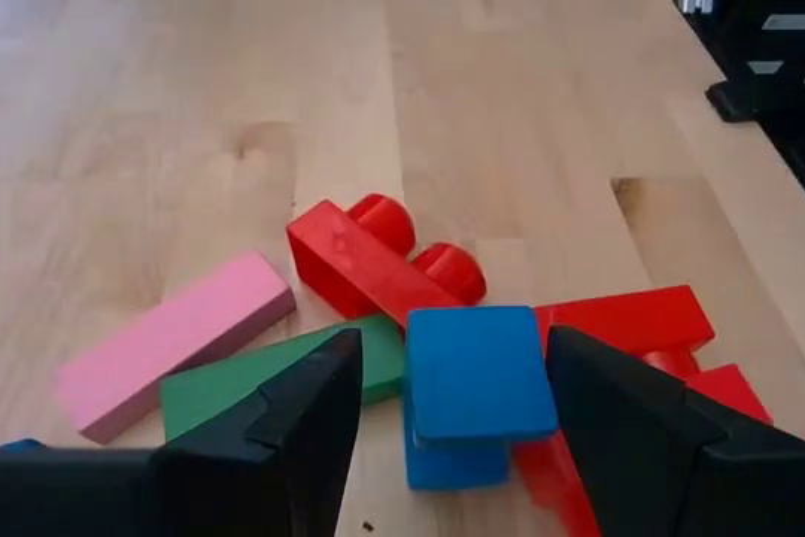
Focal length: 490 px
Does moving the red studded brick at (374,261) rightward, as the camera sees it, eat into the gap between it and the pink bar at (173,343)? no
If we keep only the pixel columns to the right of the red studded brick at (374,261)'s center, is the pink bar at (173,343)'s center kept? no
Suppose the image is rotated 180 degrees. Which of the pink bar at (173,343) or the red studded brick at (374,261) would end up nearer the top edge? the pink bar
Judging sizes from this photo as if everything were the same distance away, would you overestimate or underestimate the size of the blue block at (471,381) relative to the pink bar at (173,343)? overestimate
